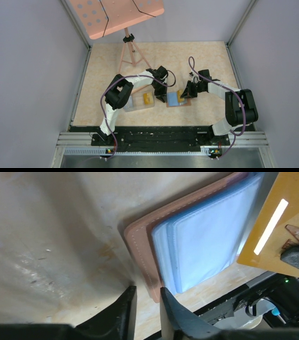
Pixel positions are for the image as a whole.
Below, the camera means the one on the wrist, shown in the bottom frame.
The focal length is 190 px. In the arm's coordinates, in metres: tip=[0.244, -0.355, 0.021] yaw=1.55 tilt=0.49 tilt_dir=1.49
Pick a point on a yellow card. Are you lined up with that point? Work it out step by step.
Yellow card: pixel (294, 209)
Spot straight below the gripper: (145, 289)
Error right in the image ≈ 0.079 m
Error up in the image ≈ 0.066 m
Image right, in the arm's axes = (cos(yaw), sin(yaw)) = (cos(1.55), sin(1.55)) = (0.021, 1.000)
Image up, in the arm's axes = (-sin(yaw), cos(yaw)) = (-1.000, 0.021)
Move = error right × image right + error up × image up = 0.079 × (0.021, 1.000) + 0.066 × (-1.000, 0.021) = (-0.064, 0.080) m
New position = tip + move = (0.244, -0.355) + (-0.064, 0.080) = (0.180, -0.275) m
Length of the move = √((-0.064)² + 0.080²) = 0.102 m
Lined up (within 0.02 m)? 0.102 ≥ 0.02, so no
